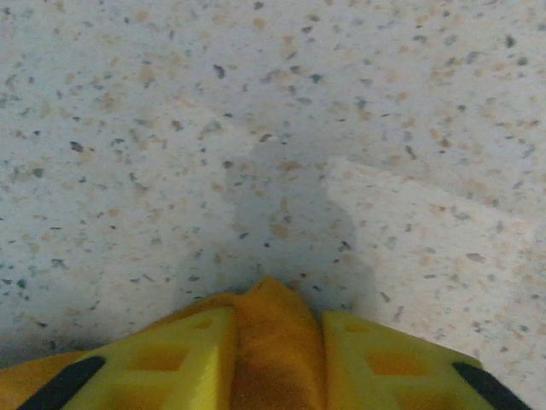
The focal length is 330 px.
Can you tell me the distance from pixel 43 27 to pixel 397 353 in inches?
4.72

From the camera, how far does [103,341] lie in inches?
3.74

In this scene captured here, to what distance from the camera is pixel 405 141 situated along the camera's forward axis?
91 millimetres

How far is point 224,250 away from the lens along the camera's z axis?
9.3cm

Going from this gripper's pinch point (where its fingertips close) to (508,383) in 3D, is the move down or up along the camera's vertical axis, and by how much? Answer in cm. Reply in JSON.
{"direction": "down", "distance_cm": 1.8}

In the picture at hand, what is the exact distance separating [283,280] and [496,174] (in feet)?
0.217

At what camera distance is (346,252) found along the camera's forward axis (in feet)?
0.305

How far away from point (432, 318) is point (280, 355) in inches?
1.79

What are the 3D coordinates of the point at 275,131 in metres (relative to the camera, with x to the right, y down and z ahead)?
(0.001, -0.020, 0.091)

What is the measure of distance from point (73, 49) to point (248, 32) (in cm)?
4.8

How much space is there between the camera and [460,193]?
9.2cm

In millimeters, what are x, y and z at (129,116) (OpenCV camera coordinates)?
(-39, -24, 90)

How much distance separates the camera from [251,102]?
9.0 cm

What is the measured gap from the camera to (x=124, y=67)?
8.9 cm

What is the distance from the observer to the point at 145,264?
0.306ft

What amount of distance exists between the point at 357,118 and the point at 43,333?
0.354 ft

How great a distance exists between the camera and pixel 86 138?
3.57 inches

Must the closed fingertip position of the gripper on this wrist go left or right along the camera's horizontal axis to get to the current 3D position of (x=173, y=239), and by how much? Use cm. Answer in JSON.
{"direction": "left", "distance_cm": 2.9}

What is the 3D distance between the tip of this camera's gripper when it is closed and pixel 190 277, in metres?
0.028

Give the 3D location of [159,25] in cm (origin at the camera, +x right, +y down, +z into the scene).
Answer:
(-3.1, -4.8, 8.8)

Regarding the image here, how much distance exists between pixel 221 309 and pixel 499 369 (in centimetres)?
8.2

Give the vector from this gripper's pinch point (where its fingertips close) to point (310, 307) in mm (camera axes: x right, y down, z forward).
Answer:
(10, -5, 1)
